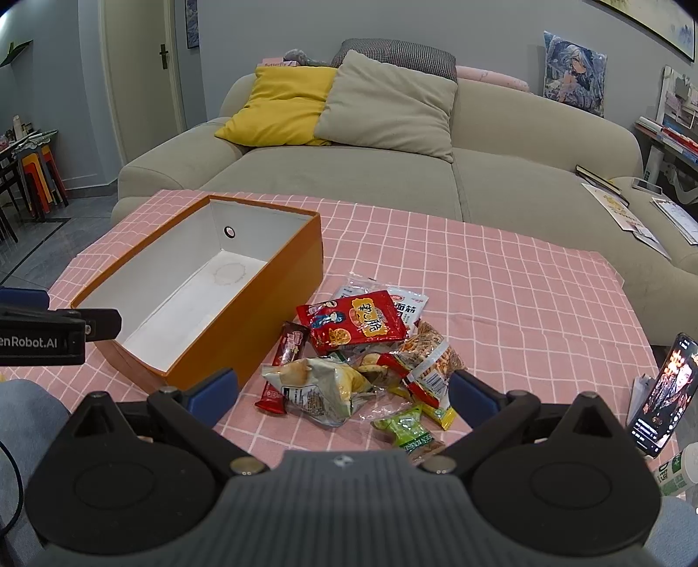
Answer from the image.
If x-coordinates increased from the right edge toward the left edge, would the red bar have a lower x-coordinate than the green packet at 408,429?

no

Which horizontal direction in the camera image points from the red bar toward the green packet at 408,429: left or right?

right

